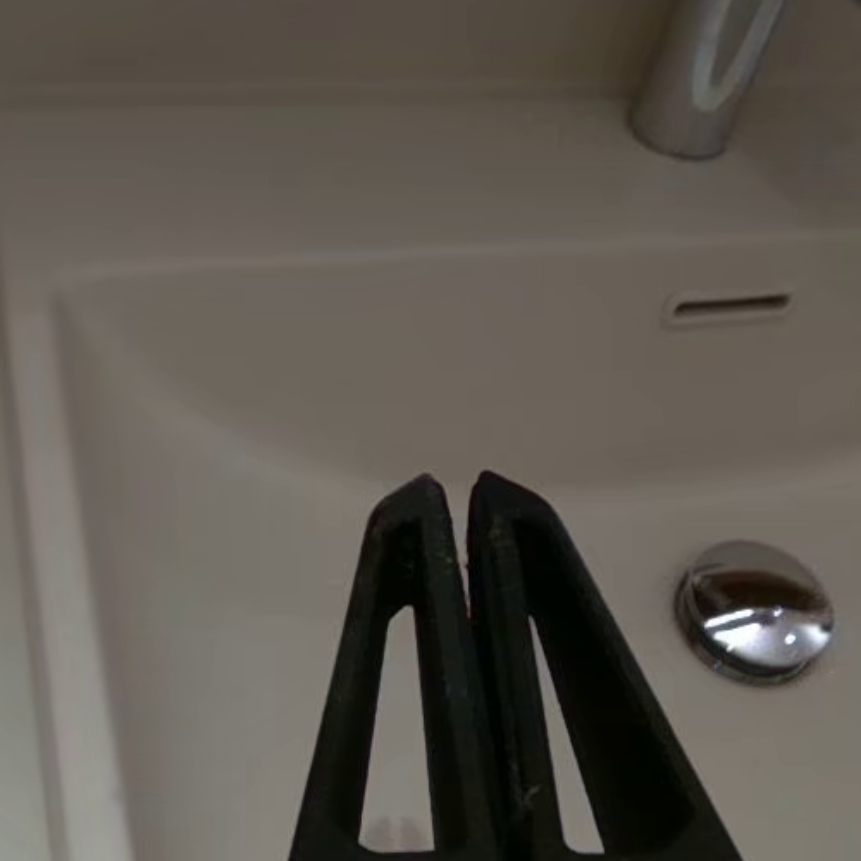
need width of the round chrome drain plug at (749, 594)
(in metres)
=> The round chrome drain plug at (749, 594): about 0.07 m.
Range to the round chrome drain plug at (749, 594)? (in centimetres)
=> About 50 cm.
